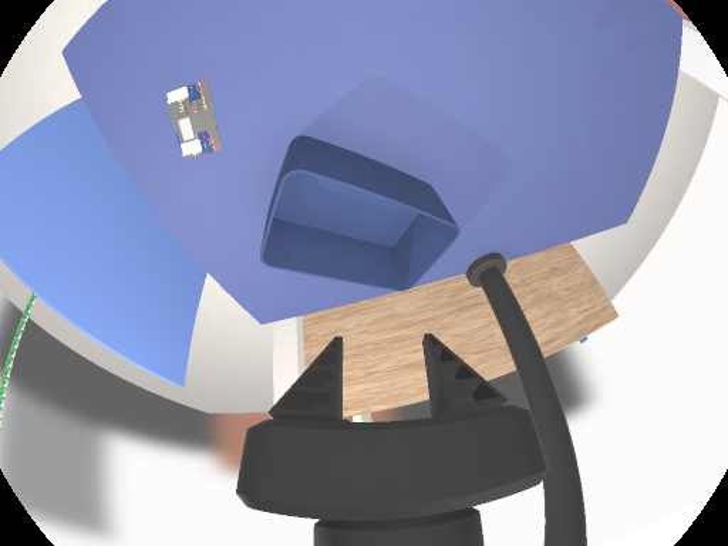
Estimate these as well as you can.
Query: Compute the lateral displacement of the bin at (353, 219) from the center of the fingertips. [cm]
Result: Left by 2.0 centimeters
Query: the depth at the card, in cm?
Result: About 20.3 centimeters
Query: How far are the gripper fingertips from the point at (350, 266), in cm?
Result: About 21.6 centimeters
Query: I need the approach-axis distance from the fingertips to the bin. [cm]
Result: About 24.7 centimeters
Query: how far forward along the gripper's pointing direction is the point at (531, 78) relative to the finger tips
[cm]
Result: About 23.2 centimeters
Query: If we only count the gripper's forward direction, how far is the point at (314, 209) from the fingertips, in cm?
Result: About 23.5 centimeters
